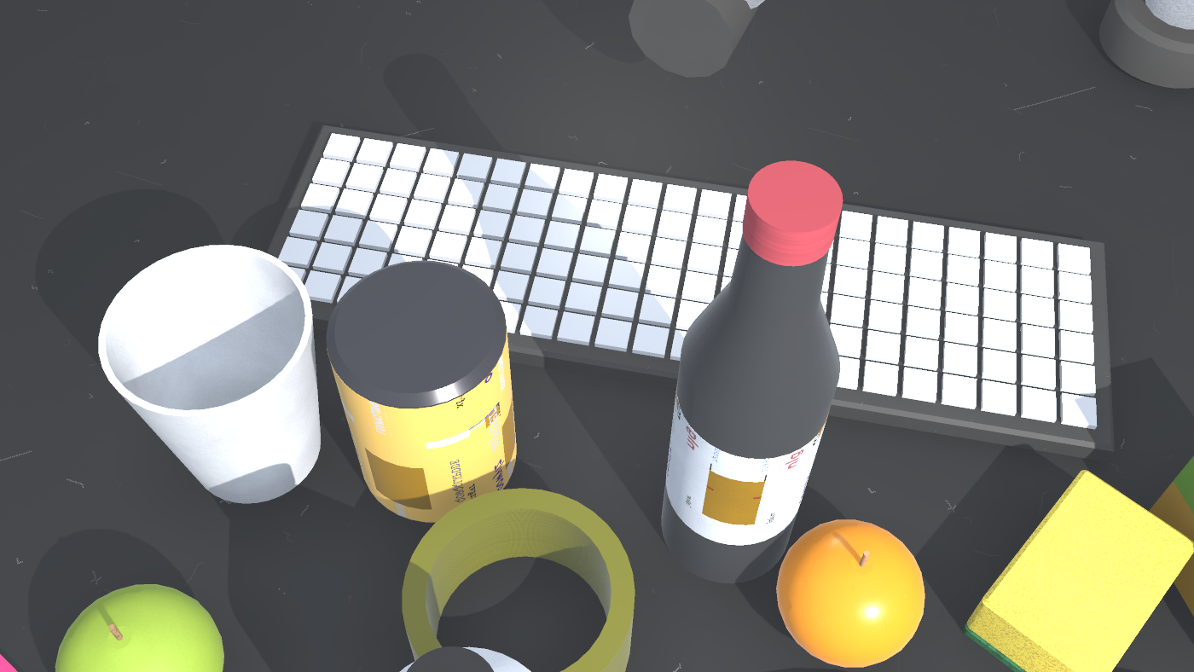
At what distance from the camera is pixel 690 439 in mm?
491

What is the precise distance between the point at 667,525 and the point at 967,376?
0.564ft

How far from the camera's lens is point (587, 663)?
1.639ft

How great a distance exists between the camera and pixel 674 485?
534mm

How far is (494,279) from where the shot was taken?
65.1 cm

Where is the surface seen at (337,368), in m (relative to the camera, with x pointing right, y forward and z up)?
(-0.105, 0.507, -0.013)

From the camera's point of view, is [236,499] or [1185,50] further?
[1185,50]

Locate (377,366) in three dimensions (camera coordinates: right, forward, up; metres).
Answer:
(-0.088, 0.505, -0.012)

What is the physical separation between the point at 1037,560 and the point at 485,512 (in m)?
0.237

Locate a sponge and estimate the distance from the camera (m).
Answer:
[1080, 583], 0.535 m

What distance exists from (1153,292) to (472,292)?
1.231ft

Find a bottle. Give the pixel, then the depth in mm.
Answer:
(755, 385), 447 mm

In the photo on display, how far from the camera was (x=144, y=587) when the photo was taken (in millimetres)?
514

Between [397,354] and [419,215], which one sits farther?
[419,215]

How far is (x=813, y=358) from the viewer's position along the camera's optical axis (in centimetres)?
44.7

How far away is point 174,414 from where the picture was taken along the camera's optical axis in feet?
1.646

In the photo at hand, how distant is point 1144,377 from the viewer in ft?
2.093

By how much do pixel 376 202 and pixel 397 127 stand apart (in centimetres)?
7.4

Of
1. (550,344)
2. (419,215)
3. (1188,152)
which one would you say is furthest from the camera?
(1188,152)
